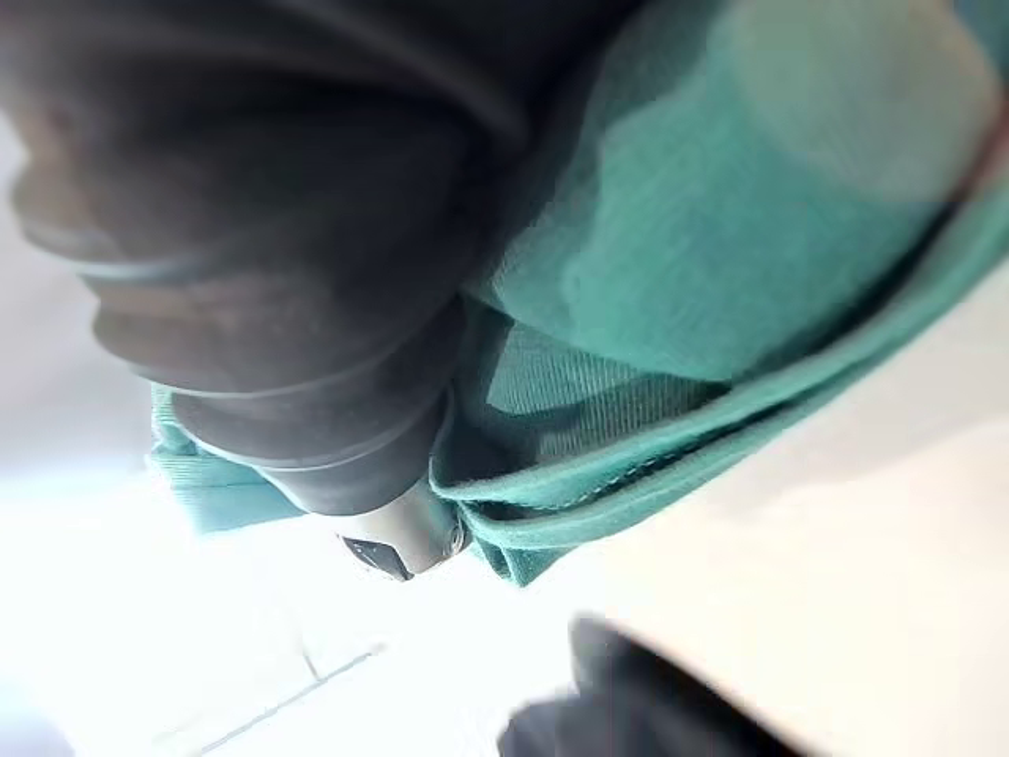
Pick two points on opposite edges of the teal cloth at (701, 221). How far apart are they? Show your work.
Real size ≈ 4.3 cm
Edge pixels: (589, 65), (829, 398)
Size in the image = √((829 - 589)² + (398 - 65)²) = 410 px
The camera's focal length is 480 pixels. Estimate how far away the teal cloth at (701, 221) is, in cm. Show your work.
Depth = focal length × real size / size in the image = 480 × 4.3 / 410 = 5.0 cm
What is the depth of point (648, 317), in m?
0.056
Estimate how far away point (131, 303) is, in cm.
4.5
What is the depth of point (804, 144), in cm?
4.5
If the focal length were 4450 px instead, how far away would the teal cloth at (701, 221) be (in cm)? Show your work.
Depth = focal length × real size / size in the image = 4450 × 4.3 / 410 = 46.7 cm
